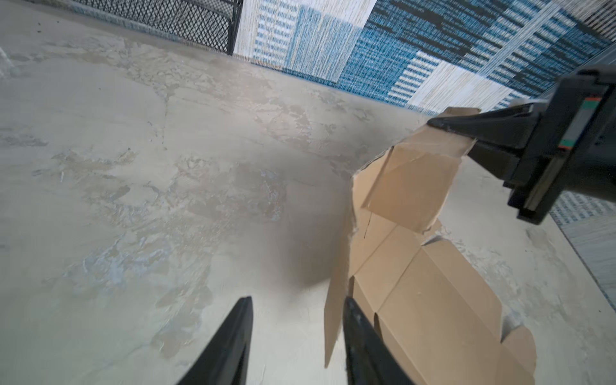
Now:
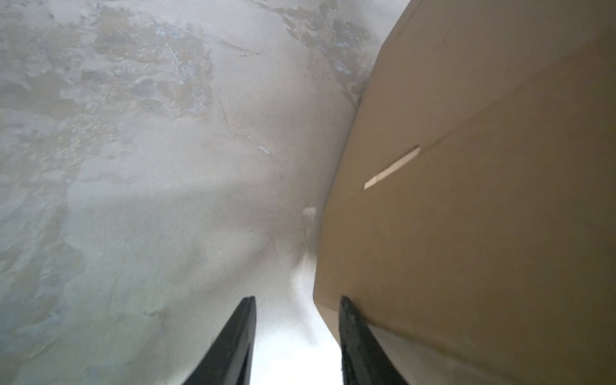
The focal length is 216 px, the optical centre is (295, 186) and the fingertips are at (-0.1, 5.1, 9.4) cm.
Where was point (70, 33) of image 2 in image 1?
[224, 177]
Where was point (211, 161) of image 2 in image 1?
[278, 250]
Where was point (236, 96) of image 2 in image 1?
[297, 211]
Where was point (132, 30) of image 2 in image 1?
[250, 174]
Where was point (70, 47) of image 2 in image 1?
[223, 184]
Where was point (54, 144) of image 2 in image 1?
[210, 233]
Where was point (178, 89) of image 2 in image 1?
[267, 206]
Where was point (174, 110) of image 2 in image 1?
[264, 219]
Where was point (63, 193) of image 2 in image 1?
[209, 260]
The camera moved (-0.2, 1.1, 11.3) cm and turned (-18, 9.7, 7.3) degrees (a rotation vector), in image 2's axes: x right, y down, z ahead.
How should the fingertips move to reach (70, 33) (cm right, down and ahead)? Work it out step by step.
Match in image 1: (224, 177)
Lens distortion: small
Corrected for the turn = (224, 177) rotated by (18, -9.7, -7.3) degrees = (169, 116)
Disparity in x = 169 − 70 = 99 px
Pixels from centre = 169 − 295 = -126 px
Depth = (focal length × move right − pixels from centre × move ahead) / disparity = (216 × (-0.2) − (-126) × 11.3) / 99 = (-43.2 − (-1423.8)) / 99 = 1380.6 / 99 = 13.9 cm
Right of the camera ≈ -14.6 cm
Down from the camera ≈ -9.3 cm
From the fingertips = (right, down, depth) − fingertips = (-14.6, -9.3, 13.9) − (-0.1, 5.1, 9.4) = (-14.5, -14.4, 4.5) cm
Would closing now pinch that exact spot? no
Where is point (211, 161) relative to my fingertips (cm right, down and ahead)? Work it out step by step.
Match in image 1: (278, 250)
Lens distortion: small, but non-square pixels can throw off triangulation
Depth by eye ≈ 15.2 cm
Right of the camera ≈ -5.9 cm
Down from the camera ≈ -1.6 cm
From the fingertips = (right, down, depth) − fingertips = (-5.9, -1.6, 15.2) − (-0.1, 5.1, 9.4) = (-5.8, -6.7, 5.8) cm
Would closing now pinch that exact spot? no
